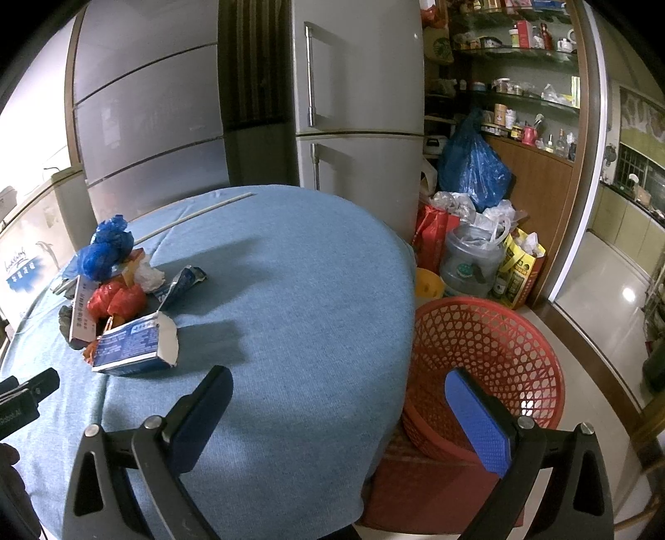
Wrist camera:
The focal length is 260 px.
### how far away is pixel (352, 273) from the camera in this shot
30.6 cm.

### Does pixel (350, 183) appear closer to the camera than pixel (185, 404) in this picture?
No.

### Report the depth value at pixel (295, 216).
46.0 cm.

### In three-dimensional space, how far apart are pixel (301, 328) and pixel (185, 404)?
16.8 cm.

